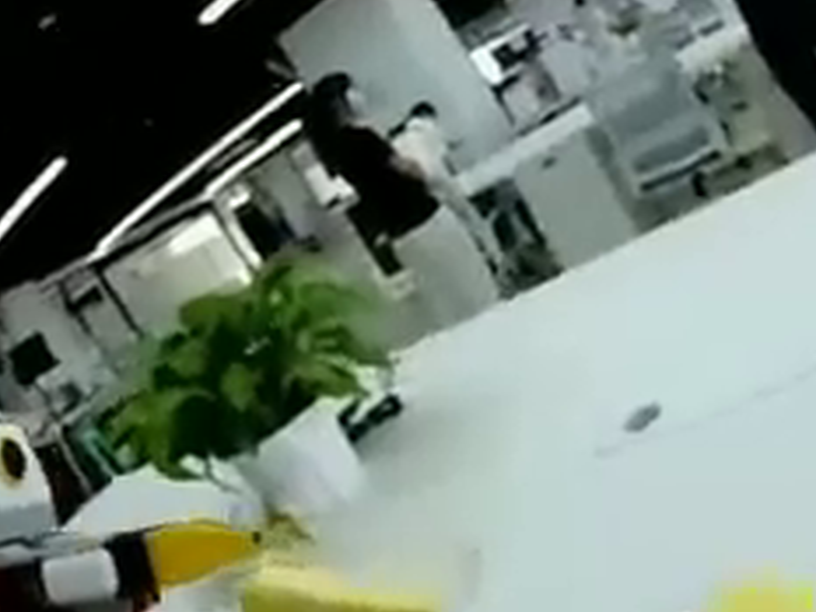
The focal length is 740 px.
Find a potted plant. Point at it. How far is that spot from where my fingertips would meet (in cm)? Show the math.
Where the fingertips would meet: at (459, 596), depth ≈ 12.8 cm
Potted plant: at (246, 379), depth ≈ 81.2 cm
Forward = object depth − fingertip depth = 81.2 − 12.8 = 68.4 cm
Right of the fingertips ≈ -18.1 cm
Down from the fingertips ≈ 3.9 cm
Straight-line distance = √(forward² + right² + down²) = √(68.4² + (-18.1)² + 3.9²) = 70.9 cm
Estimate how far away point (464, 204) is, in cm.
361.8
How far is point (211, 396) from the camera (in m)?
0.86
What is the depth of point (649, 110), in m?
3.10
